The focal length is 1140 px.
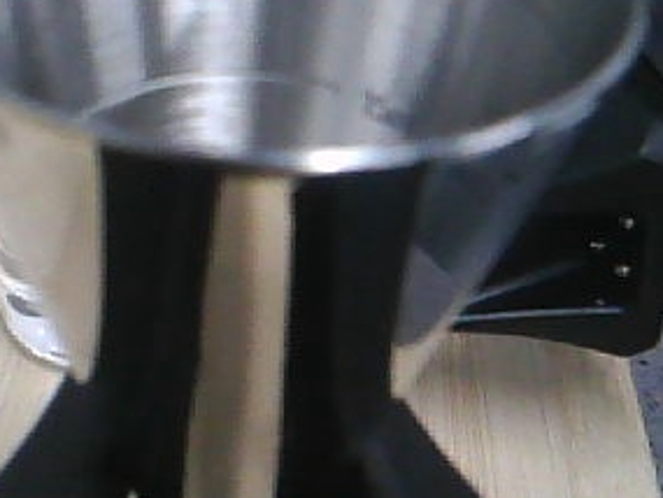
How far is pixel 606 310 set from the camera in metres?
0.231

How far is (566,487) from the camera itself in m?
0.256

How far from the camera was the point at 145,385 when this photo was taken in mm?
75

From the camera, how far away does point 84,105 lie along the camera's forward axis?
3.59 inches

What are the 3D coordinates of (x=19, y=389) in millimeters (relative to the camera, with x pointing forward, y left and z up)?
(250, 68, -31)

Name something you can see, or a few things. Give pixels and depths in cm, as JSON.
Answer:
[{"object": "steel jigger", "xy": [261, 124], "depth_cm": 9.9}]

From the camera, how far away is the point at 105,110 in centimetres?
9.2

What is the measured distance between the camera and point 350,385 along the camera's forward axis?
0.251 ft

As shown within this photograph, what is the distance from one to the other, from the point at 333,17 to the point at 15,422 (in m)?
0.172

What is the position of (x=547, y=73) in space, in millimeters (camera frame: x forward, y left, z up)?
(84, -16, 13)

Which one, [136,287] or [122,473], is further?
[122,473]

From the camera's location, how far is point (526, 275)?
0.765 feet

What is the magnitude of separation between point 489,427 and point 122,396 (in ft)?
0.639

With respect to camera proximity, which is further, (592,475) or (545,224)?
(592,475)

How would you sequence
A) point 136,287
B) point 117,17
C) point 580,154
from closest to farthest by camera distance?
point 136,287, point 117,17, point 580,154

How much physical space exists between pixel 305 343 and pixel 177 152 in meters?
0.018

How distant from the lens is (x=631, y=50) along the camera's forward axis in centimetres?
7.3

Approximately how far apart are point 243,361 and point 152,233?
1.3 cm
